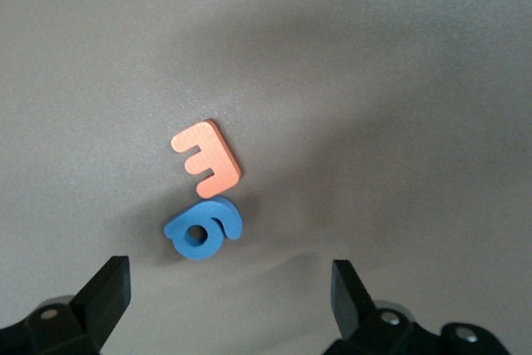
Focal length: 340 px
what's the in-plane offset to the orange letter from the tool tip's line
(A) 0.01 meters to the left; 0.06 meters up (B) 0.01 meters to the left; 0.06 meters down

(A)

